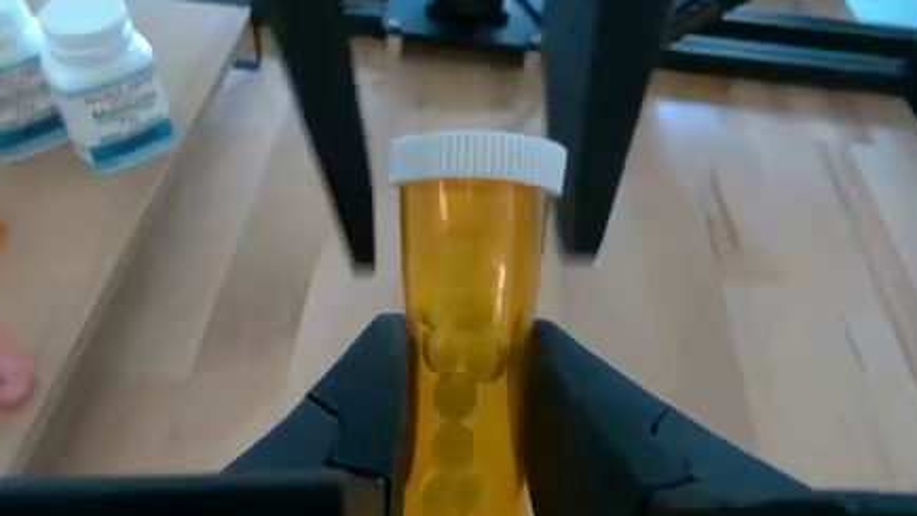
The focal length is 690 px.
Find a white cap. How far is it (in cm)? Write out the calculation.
Position in the image: (444, 155)
Edge pixels: (392, 155), (565, 164)
Apparent span = sqrt((565 - 392)^2 + (164 - 155)^2) = 173 px
Actual span: about 2.7 cm
Distance from the camera = focal length * actual span / apparent span = 690 * 2.7 / 173 = 10.8 cm
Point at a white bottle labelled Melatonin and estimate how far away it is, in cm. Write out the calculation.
Position in the image: (113, 102)
Edge pixels: (55, 94), (152, 59)
Apparent span = sqrt((152 - 55)^2 + (94 - 59)^2) = 103 px
Actual span: about 5.0 cm
Distance from the camera = focal length * actual span / apparent span = 690 * 5.0 / 103 = 33.5 cm
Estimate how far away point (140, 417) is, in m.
0.332
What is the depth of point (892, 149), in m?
0.518
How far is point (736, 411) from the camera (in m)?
0.356
